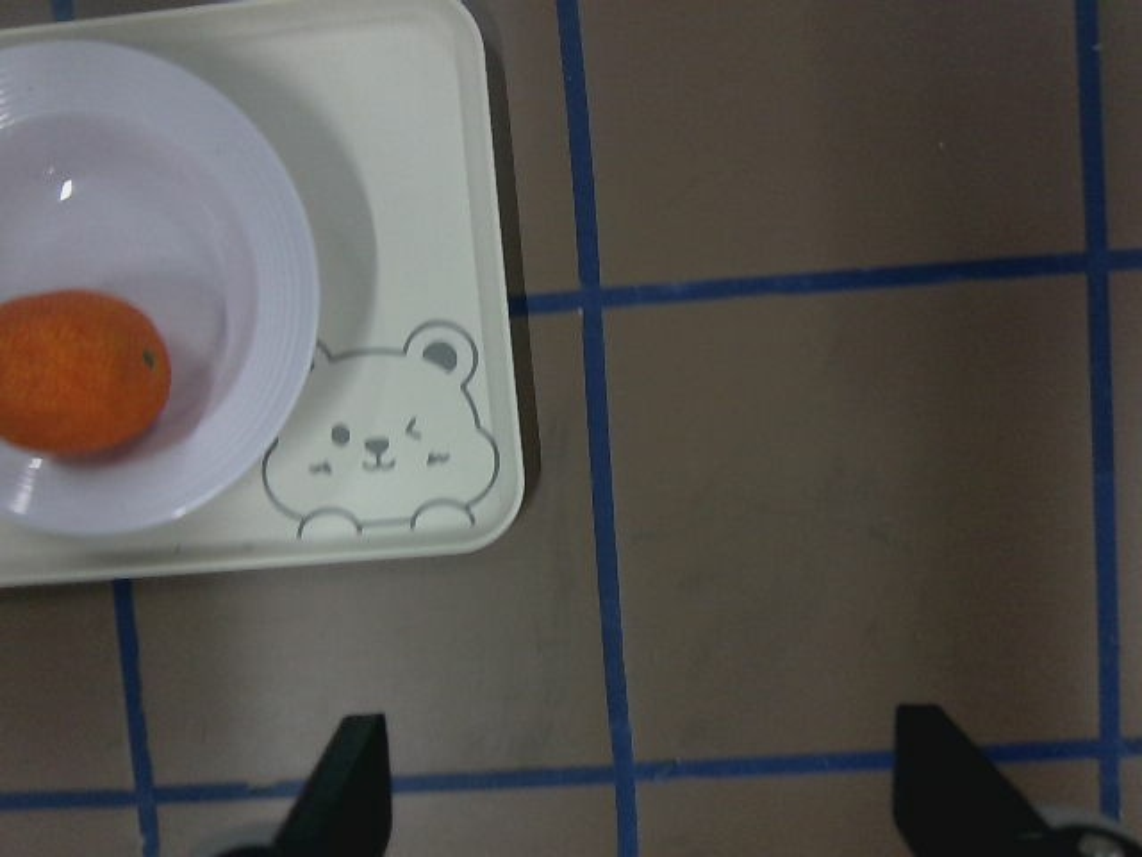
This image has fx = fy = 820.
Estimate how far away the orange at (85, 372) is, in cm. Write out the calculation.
True size ≈ 7.2 cm
Endpoints: (85, 291), (85, 454)
Size in the image = 454 - 291 = 163 px
Depth = focal length * true size / size in the image = 820 * 7.2 / 163 = 36.2 cm
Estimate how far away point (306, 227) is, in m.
0.393
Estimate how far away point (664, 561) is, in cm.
40.2
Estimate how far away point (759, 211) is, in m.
0.388
